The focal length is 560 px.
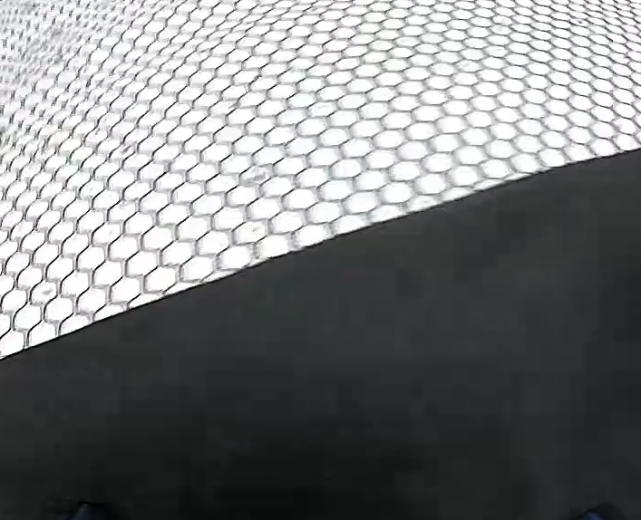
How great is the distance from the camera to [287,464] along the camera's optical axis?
4.71 inches

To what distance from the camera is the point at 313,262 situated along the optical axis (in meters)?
0.160

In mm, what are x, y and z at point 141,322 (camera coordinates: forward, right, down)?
(158, -52, 17)

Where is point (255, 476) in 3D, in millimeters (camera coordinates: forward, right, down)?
(119, -15, 48)

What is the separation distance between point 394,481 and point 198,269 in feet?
0.257

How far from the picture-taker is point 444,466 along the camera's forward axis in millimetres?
113

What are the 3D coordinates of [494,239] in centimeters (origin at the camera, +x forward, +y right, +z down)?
(15.3, 4.8, -0.7)

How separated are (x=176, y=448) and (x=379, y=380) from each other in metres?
0.051

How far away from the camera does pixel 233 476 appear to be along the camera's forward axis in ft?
0.391

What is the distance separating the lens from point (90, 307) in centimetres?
15.1

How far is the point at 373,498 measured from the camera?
0.111 meters

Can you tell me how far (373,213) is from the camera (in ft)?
0.523

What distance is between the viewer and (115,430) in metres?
0.131

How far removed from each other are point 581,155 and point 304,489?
0.134 m

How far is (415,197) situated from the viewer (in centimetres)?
16.2

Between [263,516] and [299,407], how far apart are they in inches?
1.08
